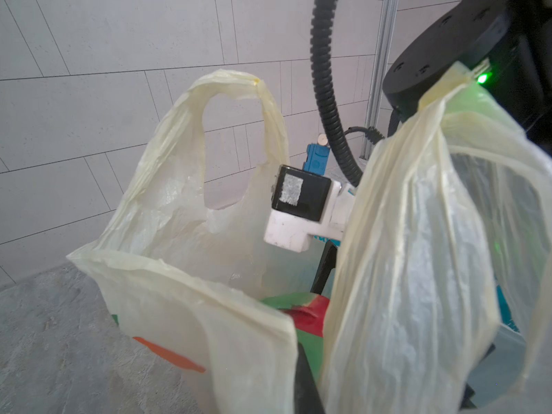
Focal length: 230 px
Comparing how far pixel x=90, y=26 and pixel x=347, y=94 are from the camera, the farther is pixel x=347, y=94.
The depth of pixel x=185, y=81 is 51.9 centimeters.
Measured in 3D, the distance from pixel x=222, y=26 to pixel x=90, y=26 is 23.2 centimeters.
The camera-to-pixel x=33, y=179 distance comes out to 46.4 centimeters.
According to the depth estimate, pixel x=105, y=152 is 50.2 centimeters from the camera.
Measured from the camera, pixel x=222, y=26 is 51.3 centimeters away.
